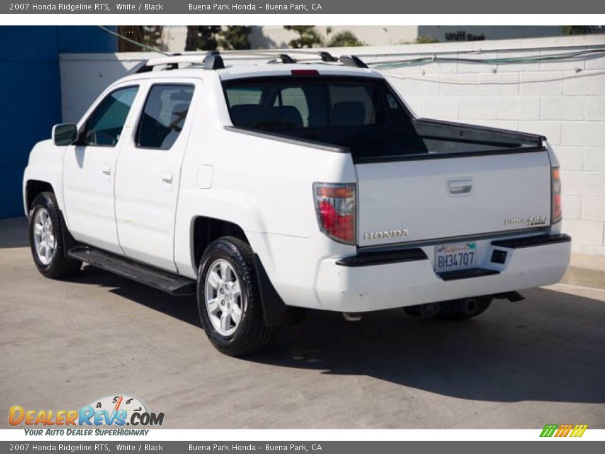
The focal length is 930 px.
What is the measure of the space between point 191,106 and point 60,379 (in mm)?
2176

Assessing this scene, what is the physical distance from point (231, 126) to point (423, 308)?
1.80 meters

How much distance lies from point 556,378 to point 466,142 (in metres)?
1.95

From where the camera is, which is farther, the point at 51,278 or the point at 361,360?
the point at 51,278

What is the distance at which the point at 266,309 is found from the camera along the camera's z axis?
592cm

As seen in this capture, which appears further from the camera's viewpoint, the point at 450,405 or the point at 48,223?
the point at 48,223

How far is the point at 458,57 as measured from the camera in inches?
404

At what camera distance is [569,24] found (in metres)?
9.58

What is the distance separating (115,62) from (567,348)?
906 cm

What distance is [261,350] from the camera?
6.43 m

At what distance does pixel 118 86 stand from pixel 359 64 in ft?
6.70

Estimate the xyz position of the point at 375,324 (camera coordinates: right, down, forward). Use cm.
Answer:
(57, 76, 729)

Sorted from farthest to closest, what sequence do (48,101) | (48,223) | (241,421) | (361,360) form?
(48,101) → (48,223) → (361,360) → (241,421)

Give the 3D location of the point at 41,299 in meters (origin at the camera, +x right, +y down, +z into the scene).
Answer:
(-2.25, 0.63, 8.06)

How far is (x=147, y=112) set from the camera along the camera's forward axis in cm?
736

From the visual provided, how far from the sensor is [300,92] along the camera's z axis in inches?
286

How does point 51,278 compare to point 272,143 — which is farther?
point 51,278

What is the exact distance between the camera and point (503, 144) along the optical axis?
6680mm

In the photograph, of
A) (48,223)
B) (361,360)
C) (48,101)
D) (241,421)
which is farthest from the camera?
(48,101)

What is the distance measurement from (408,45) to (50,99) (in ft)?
19.0

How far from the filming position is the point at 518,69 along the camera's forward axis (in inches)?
385

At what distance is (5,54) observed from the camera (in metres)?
13.0

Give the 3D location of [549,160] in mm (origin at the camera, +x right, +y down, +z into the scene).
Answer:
(1654, -446, 6262)
